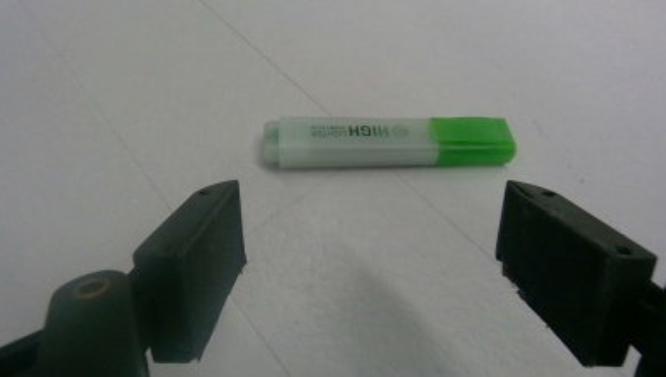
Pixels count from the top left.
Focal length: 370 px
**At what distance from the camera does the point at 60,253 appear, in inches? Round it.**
6 inches

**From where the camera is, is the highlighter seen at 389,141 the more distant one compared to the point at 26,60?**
no

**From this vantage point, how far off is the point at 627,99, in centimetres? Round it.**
22 centimetres

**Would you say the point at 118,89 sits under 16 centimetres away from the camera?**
no

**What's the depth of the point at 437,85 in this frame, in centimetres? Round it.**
22 centimetres

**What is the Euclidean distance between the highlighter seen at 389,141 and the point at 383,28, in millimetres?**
109 millimetres

